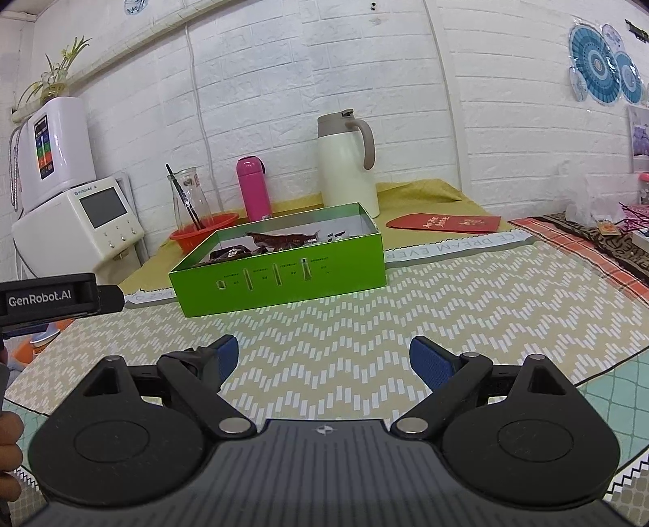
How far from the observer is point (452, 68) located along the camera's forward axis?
0.629 metres

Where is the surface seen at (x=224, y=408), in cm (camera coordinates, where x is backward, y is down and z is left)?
(-6.1, 3.3, 2.3)

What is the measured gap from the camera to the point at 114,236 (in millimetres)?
664

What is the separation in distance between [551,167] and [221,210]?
1.003 meters

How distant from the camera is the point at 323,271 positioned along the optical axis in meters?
0.354

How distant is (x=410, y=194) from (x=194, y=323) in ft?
1.952

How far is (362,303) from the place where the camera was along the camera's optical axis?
339 millimetres

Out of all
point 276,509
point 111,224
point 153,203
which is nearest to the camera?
point 276,509

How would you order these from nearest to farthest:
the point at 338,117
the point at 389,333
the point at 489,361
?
the point at 489,361, the point at 389,333, the point at 338,117

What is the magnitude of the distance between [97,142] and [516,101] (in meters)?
1.280

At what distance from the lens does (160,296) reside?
0.477 m

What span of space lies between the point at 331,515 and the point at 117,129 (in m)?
1.029

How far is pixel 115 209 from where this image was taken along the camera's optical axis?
0.699 m

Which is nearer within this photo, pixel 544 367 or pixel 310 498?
pixel 310 498

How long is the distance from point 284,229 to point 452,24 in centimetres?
72.6

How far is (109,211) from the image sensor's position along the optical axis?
676 mm

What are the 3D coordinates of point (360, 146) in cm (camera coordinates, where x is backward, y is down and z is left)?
(-63.1, -25.6, -7.6)

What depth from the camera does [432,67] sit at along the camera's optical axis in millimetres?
639

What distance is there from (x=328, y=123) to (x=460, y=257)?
41.9 cm

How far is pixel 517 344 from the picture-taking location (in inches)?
8.47

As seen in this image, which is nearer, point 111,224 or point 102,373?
point 102,373

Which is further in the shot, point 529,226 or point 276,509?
point 529,226

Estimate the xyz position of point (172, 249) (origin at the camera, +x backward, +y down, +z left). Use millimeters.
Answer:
(-772, -39, 431)
